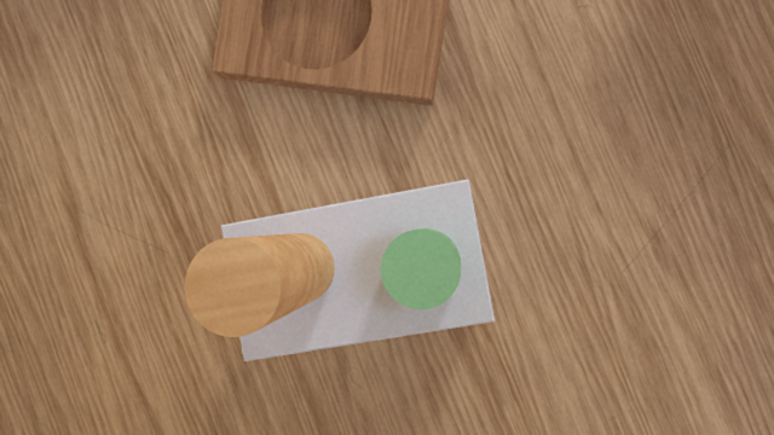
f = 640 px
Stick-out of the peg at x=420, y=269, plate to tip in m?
0.020 metres
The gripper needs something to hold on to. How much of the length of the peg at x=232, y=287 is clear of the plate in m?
0.054 metres
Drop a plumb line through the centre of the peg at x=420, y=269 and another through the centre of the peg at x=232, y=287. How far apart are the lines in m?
0.035 metres
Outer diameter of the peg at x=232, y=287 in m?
0.020 metres
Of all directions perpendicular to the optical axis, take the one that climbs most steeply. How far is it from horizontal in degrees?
7 deg
